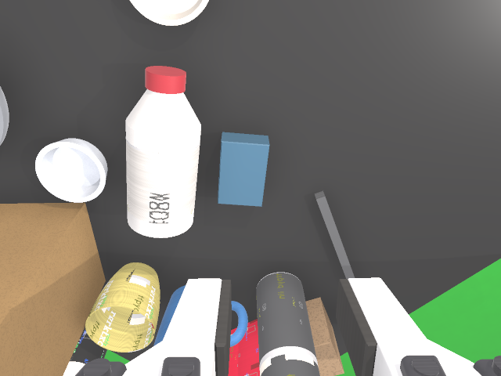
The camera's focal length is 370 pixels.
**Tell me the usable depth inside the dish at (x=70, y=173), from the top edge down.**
Roughly 1.6 centimetres

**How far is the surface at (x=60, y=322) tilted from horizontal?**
Roughly 90 deg

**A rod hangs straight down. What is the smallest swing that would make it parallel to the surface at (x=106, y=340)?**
Roughly 1 deg

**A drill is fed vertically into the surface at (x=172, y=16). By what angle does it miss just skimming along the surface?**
Roughly 20 deg

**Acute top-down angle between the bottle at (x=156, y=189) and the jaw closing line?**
Roughly 82 deg

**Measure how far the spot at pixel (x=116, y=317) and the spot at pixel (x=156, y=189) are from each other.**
Roughly 18.4 centimetres

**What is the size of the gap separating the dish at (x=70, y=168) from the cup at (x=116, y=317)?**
Roughly 8.5 centimetres

